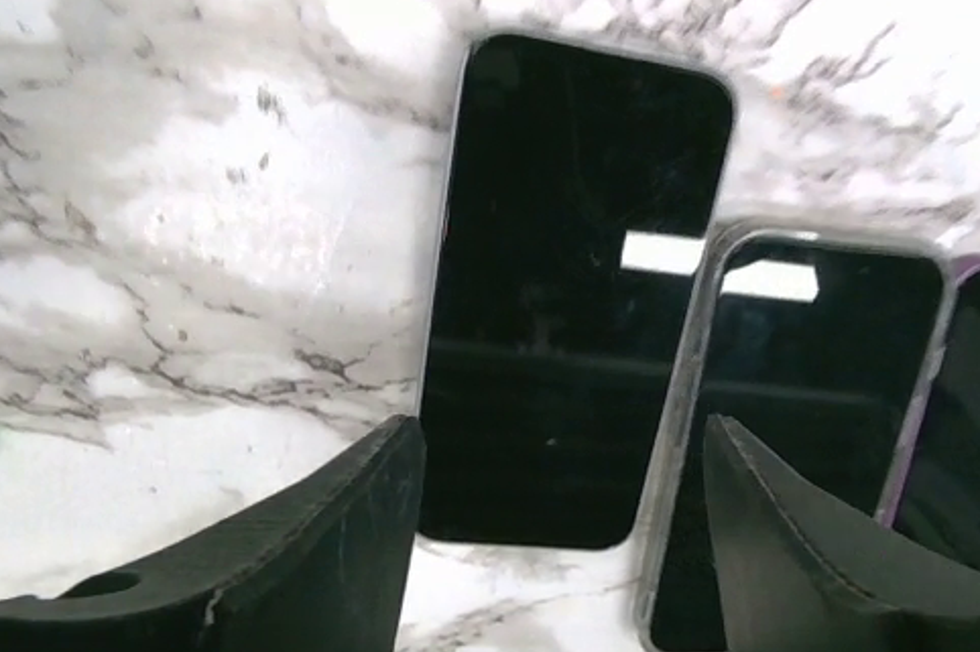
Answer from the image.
What's the fingertip-to-target distance if the target is the phone @ (586,165)? No need to be exact.
Approximately 81 mm

